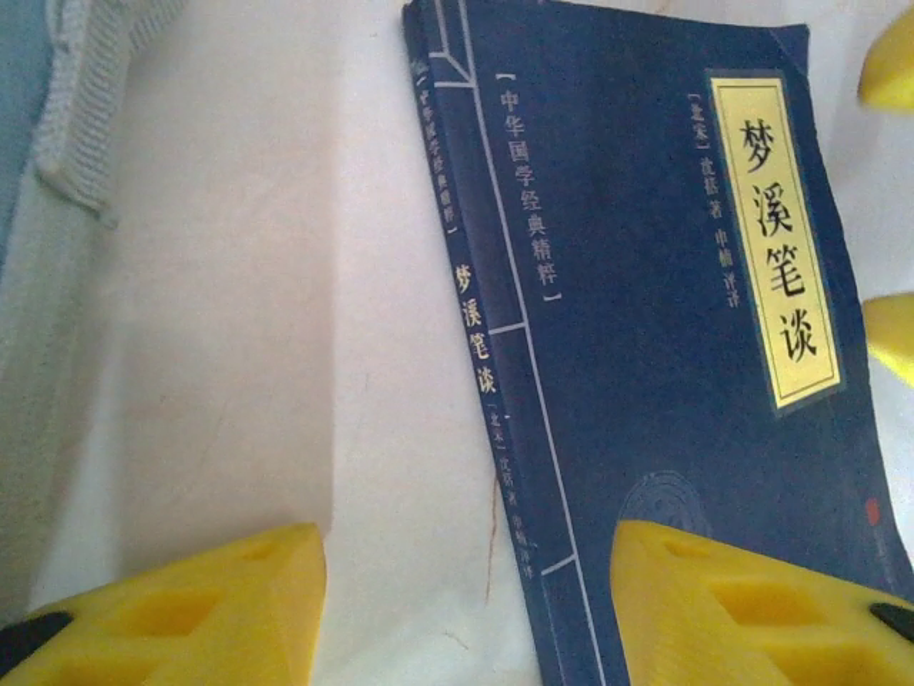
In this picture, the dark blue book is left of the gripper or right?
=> Hmm, right.
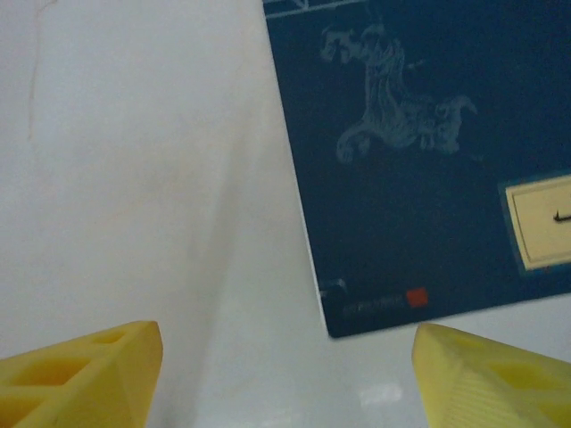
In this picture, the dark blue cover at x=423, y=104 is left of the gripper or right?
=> Hmm, right.
